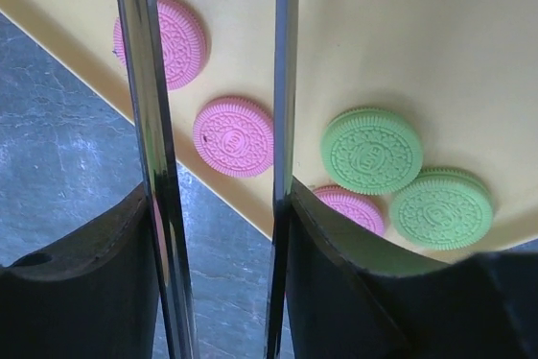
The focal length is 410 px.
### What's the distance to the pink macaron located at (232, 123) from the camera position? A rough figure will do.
20 centimetres

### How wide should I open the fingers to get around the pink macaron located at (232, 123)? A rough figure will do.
4 centimetres

